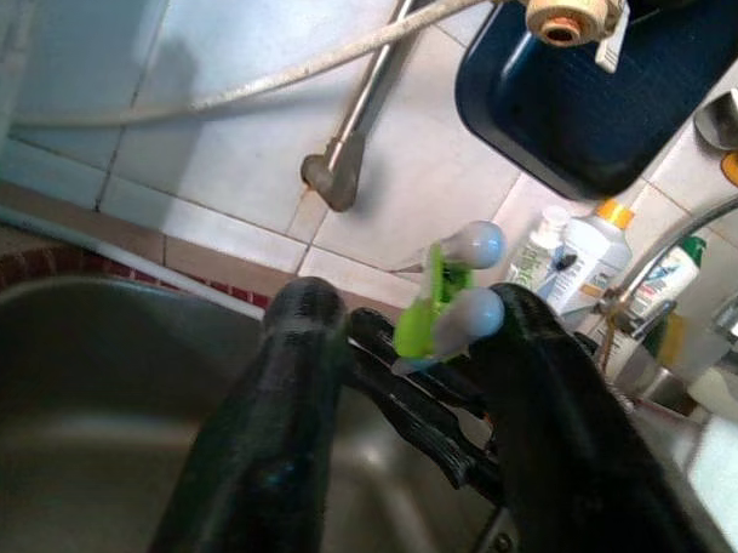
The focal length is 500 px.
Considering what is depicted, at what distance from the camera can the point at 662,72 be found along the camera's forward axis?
492mm

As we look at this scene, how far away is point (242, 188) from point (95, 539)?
29.7cm

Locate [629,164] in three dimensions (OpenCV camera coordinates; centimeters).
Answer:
(29.5, -12.7, 54.4)

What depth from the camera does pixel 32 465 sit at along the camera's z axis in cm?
35.5

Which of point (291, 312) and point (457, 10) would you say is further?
point (457, 10)

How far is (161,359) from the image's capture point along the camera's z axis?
1.309 feet

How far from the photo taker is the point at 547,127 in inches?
19.27

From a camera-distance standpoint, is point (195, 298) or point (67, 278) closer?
point (67, 278)

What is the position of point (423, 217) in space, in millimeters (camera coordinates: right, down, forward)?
(60, -65, 541)

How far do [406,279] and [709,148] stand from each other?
0.43m

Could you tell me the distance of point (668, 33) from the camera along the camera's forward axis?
0.47 m

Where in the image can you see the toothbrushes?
(451,295)

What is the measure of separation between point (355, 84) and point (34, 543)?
0.42 meters

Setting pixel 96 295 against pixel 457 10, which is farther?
pixel 96 295

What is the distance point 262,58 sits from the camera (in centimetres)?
40.6

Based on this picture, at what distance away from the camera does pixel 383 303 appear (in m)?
0.57

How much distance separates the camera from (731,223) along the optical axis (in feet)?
2.27

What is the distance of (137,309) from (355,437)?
0.26 meters
